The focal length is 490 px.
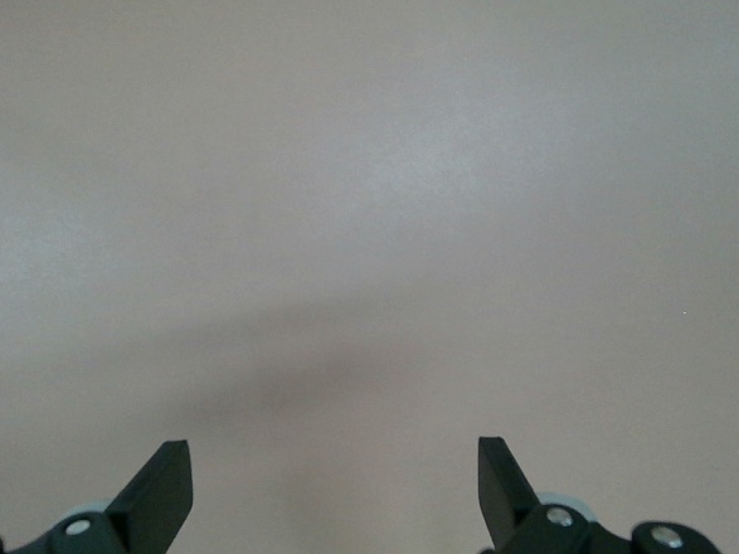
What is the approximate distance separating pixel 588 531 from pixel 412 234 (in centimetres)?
53.7

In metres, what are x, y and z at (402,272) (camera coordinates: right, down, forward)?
(0.042, -0.006, 0.633)

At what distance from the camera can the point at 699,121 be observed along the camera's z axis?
603 mm

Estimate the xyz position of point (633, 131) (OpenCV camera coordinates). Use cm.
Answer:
(33.2, -18.3, 60.6)

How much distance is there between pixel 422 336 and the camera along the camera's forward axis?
2.107ft

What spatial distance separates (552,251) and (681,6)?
1.094 feet

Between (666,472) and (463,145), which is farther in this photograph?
(666,472)

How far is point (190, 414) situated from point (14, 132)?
43.4 cm

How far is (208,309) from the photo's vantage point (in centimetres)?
64.4

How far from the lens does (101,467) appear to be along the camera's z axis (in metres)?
0.67

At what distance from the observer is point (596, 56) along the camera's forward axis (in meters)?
0.60

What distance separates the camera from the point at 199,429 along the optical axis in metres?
0.66

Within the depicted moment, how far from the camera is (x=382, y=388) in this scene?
65.2 centimetres

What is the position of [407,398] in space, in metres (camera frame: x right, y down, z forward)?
(0.050, 0.162, 0.653)

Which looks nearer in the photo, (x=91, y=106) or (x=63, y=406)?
(x=91, y=106)

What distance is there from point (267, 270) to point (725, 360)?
0.61 meters

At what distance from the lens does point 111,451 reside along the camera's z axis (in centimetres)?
66.7

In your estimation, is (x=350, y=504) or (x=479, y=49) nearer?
(x=479, y=49)

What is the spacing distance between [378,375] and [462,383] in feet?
0.37

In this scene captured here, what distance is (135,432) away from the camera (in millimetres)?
664

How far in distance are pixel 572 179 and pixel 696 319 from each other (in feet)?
0.81
